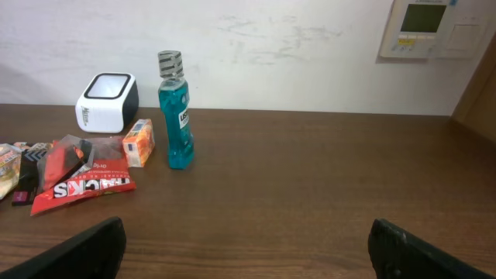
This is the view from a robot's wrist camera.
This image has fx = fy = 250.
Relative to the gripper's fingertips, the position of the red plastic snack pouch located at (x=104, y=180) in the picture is higher.
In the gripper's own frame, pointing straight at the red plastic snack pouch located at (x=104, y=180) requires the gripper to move down.
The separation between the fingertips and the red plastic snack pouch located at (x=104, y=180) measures 12 inches.
